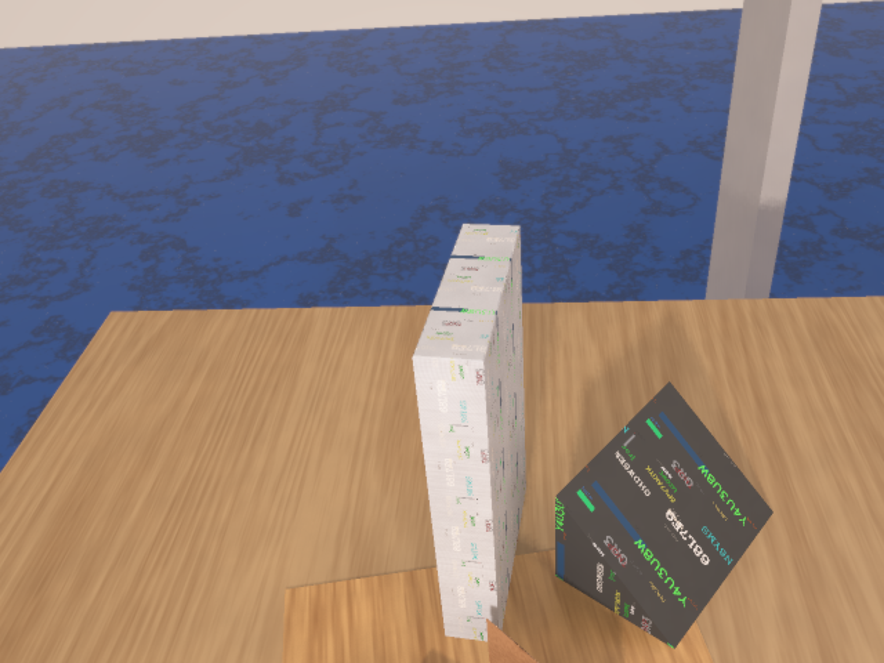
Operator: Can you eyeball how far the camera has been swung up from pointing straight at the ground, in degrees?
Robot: Around 54°
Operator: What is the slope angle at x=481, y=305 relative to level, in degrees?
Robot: Around 0°
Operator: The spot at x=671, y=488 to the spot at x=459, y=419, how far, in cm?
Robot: Around 23.0 centimetres
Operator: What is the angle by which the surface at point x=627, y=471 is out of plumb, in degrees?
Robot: Around 49°
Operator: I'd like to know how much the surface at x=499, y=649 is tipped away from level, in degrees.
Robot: Around 90°
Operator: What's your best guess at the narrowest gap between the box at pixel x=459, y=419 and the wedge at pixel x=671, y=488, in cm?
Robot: Around 3.1 centimetres
